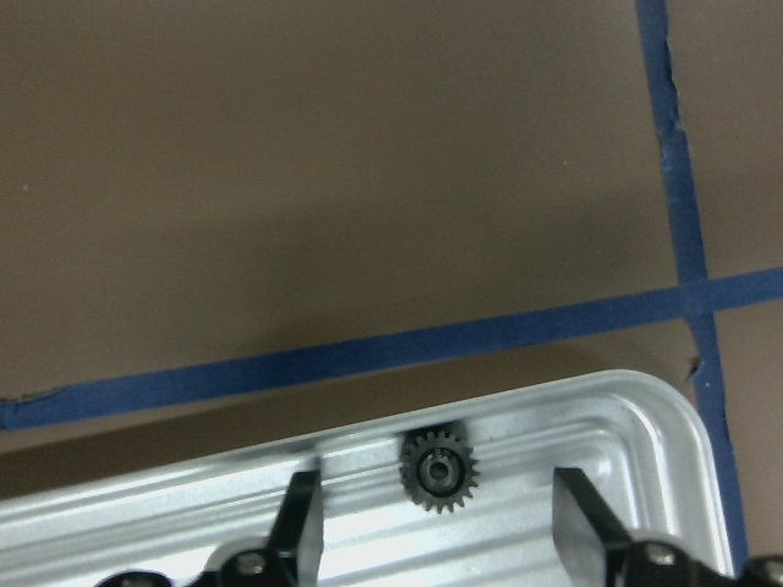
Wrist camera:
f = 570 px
The small black bearing gear located at (438,471): offset from the fingertips, in the hand frame? 0 mm to the right, then 10 mm up, then 5 mm back
